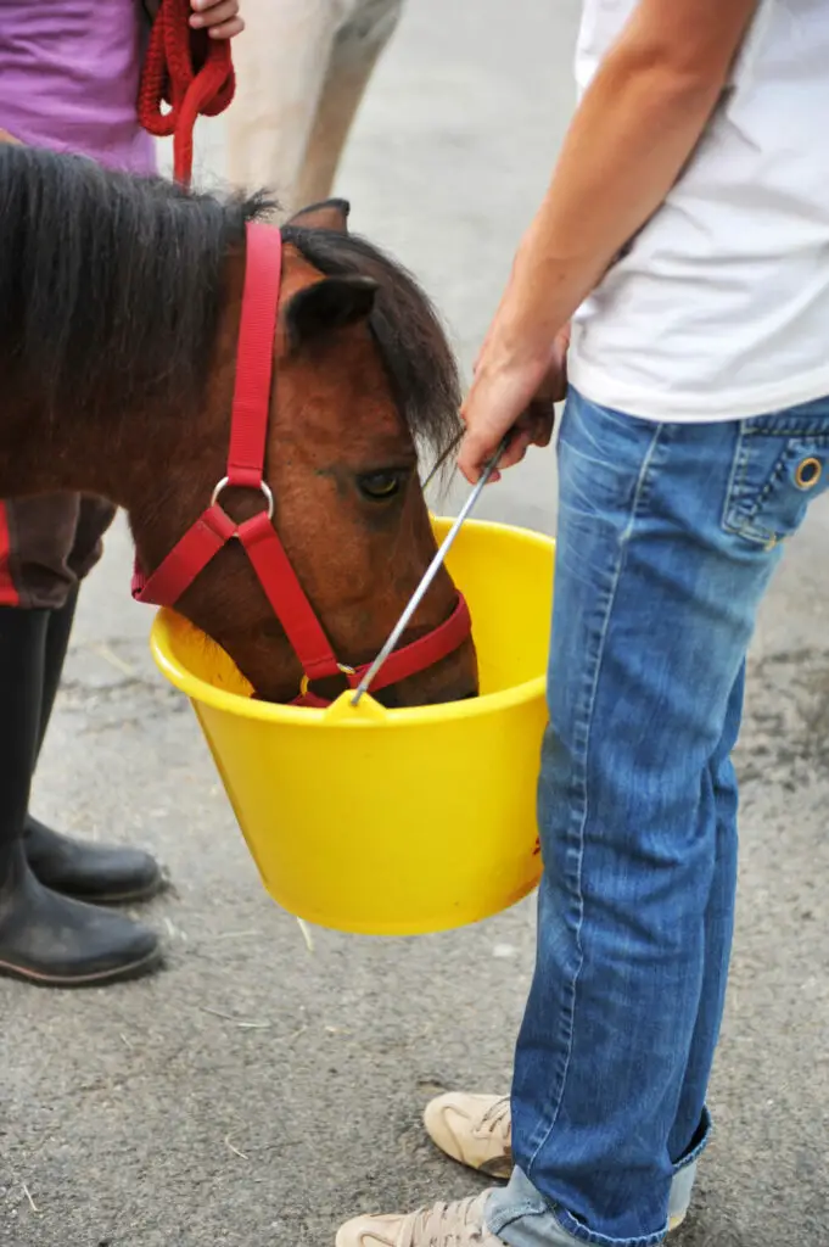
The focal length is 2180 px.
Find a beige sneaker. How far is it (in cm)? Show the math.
Position in the image: (491, 1139)
Endpoints: (426, 1111), (685, 1215)
Size in the image = √((685 − 426)² + (1215 − 1111)²) = 279 px
Physical size ≈ 27.1 cm
Distance from the camera = focal length × physical size ÷ size in the image = 2180 × 27.1 ÷ 279 = 211.7 cm
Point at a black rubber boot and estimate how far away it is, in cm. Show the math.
Position in the image: (69, 853)
Endpoints: (50, 611), (100, 902)
Size in the image = √((100 − 50)² + (902 − 611)²) = 295 px
Physical size ≈ 34.3 cm
Distance from the camera = focal length × physical size ÷ size in the image = 2180 × 34.3 ÷ 295 = 253.5 cm
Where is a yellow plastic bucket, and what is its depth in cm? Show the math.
Position in the image: (395, 767)
Endpoints: (259, 865), (548, 643)
Size in the image = √((548 − 259)² + (865 − 643)²) = 364 px
Physical size ≈ 31.4 cm
Distance from the camera = focal length × physical size ÷ size in the image = 2180 × 31.4 ÷ 364 = 188.1 cm
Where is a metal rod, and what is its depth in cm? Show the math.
Position in the image: (426, 580)
Endpoints: (354, 705), (504, 443)
Size in the image = √((504 − 354)² + (705 − 443)²) = 302 px
Physical size ≈ 24.7 cm
Distance from the camera = focal length × physical size ÷ size in the image = 2180 × 24.7 ÷ 302 = 178.3 cm
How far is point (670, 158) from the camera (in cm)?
158.5
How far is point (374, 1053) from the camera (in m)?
2.303
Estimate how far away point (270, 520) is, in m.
1.859
